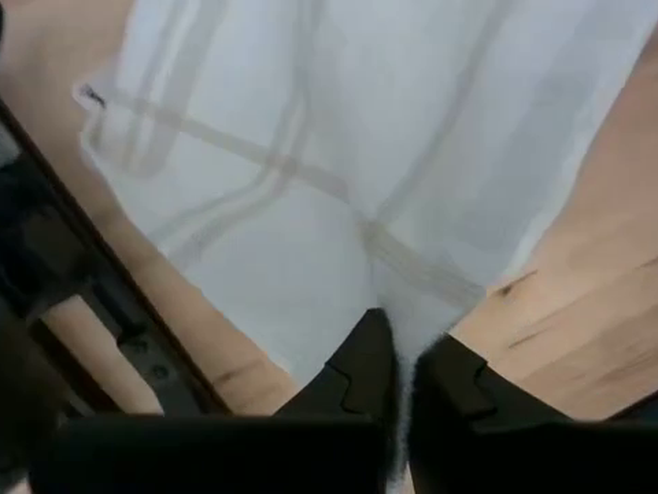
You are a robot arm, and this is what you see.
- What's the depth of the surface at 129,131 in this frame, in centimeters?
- 22.6 centimeters
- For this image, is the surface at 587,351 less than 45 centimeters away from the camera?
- yes
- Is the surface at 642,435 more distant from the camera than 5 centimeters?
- no
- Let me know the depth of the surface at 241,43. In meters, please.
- 0.220 meters
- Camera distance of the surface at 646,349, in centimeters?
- 36.7 centimeters
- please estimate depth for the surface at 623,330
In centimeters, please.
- 35.4 centimeters
